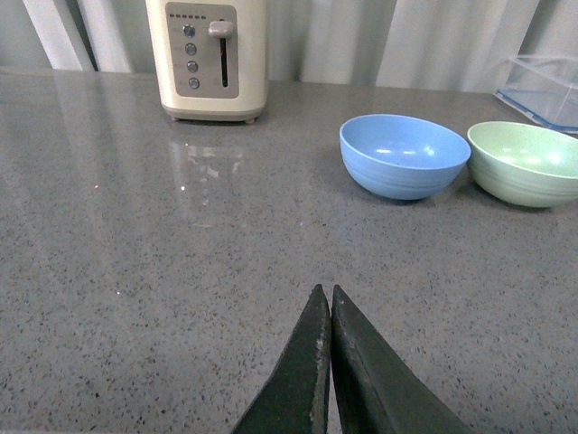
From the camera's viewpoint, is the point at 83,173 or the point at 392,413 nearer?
the point at 392,413

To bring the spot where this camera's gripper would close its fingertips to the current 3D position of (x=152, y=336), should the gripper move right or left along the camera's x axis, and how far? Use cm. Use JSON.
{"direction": "left", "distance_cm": 9.6}

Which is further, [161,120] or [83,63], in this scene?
[83,63]

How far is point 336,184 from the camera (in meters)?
0.40

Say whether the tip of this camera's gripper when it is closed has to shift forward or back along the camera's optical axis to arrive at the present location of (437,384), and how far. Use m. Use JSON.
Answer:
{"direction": "forward", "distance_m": 0.110}

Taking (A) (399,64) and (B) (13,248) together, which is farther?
(A) (399,64)

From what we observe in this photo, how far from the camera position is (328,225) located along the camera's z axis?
0.34 meters

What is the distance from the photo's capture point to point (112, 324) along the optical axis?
23.6cm

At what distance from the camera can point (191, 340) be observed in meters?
0.23

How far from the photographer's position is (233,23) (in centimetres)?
43.2

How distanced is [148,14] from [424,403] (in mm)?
514

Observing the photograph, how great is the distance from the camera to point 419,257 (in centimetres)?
30.6

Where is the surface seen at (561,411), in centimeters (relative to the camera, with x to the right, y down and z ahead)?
(15.4, 10.7, 20.3)

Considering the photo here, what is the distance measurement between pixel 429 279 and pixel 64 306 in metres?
0.27

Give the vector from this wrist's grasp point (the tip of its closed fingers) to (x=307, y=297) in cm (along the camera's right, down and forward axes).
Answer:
(0.5, 3.3, 16.2)

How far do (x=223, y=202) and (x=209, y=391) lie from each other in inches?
7.77

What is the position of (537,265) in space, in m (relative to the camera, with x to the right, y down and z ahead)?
(0.212, 0.037, 0.304)

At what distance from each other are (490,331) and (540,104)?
532 millimetres

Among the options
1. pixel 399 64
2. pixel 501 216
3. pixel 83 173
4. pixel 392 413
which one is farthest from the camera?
pixel 399 64

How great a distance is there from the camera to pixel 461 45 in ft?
2.23

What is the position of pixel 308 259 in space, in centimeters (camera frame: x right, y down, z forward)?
(1.6, 3.1, 29.7)

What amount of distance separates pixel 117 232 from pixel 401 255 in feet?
0.81

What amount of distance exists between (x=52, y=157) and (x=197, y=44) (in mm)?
222

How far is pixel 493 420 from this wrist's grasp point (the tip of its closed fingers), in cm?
16.5

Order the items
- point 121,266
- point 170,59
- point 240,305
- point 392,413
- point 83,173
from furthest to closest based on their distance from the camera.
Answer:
point 170,59
point 83,173
point 121,266
point 240,305
point 392,413

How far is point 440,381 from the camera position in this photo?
213 millimetres

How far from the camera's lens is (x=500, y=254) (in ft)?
1.03
